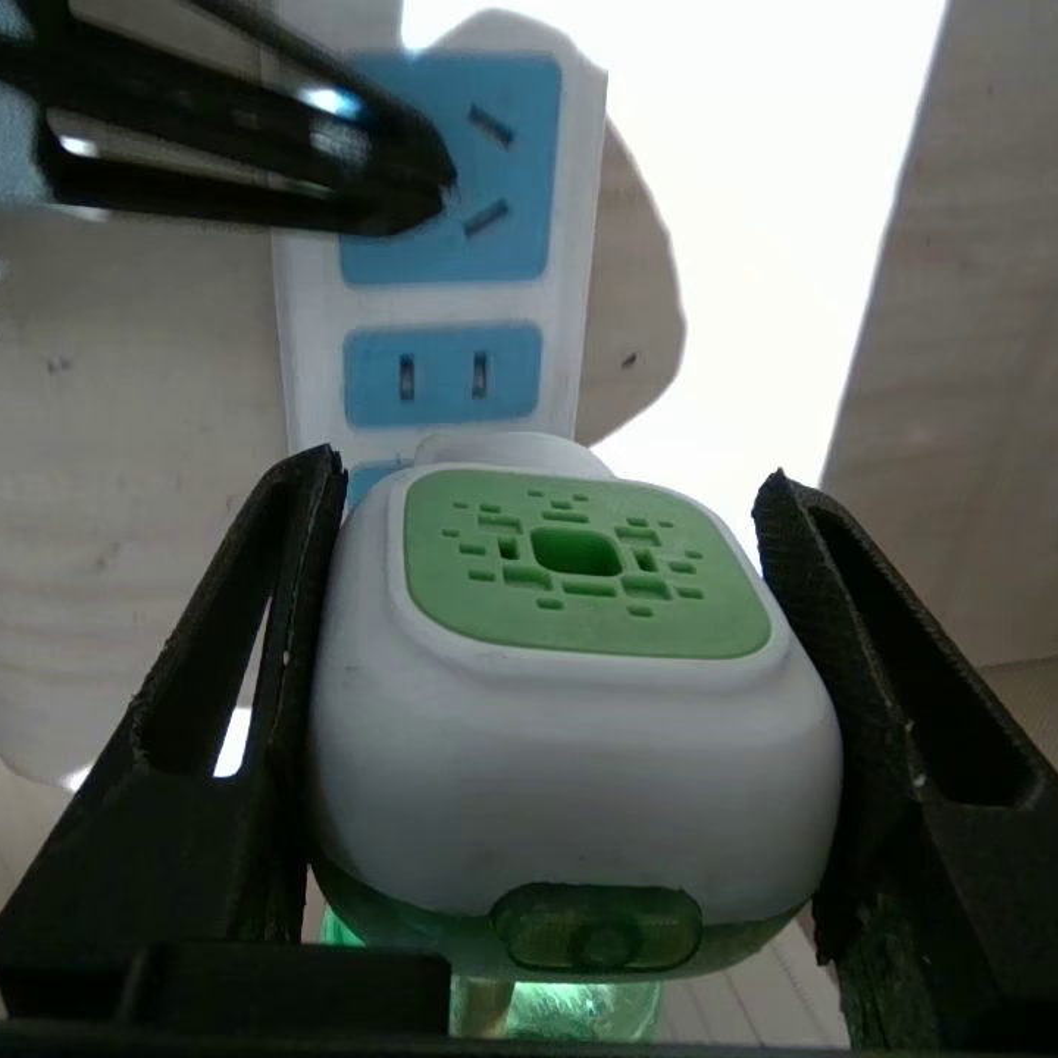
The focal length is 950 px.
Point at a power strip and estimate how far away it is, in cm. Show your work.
Location: (432, 318)
Opposite edges: (275, 253), (591, 253)
Span in the image = 591 - 275 = 316 px
Real span ≈ 6.0 cm
Distance = focal length · real span / span in the image = 950 · 6.0 / 316 = 18.0 cm
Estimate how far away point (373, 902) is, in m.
0.075
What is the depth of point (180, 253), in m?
0.171
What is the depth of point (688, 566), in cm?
9.0
